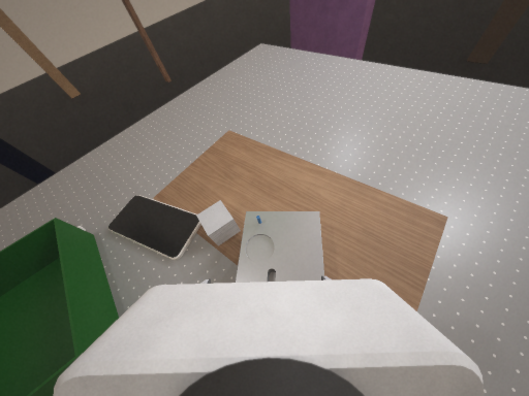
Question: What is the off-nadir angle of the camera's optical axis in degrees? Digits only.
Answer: 34

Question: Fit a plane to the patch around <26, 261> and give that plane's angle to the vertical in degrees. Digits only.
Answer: 0

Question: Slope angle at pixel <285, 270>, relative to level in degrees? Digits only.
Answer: 0

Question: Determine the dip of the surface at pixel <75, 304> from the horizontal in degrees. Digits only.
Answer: 90

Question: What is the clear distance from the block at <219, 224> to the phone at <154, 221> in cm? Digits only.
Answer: 1

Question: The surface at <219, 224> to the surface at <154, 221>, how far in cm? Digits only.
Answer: 13

